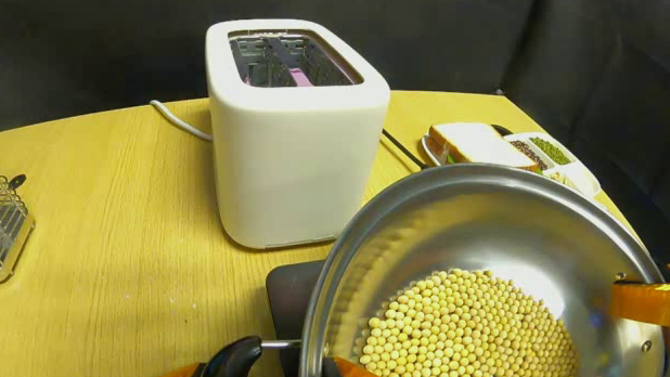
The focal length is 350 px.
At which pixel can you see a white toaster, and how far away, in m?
(295,127), 0.210 m

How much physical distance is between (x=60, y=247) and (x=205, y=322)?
0.582 feet

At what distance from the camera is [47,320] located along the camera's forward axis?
0.20m

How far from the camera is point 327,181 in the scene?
0.25 meters

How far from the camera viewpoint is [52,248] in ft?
0.84

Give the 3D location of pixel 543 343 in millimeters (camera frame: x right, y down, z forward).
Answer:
(164, 124, 202)

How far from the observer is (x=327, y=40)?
0.930 ft

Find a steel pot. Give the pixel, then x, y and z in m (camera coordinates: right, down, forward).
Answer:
(492, 224), at (0.117, 0.028, 0.238)

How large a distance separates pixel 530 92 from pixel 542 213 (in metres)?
0.78

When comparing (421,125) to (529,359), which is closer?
(529,359)

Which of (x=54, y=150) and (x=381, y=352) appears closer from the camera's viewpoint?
(x=381, y=352)

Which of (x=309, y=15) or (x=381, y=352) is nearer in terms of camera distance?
(x=381, y=352)

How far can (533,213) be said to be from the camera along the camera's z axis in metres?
0.23

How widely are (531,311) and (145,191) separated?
0.39 m

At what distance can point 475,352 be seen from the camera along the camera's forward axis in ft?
0.63

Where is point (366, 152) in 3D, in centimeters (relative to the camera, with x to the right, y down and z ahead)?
(2.3, -2.9, 24.7)

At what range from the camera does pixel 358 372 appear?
0.399ft

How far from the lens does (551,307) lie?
0.23 meters

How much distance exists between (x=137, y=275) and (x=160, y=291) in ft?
0.10

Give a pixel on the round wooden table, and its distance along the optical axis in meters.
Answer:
(80, 300), 0.226 meters
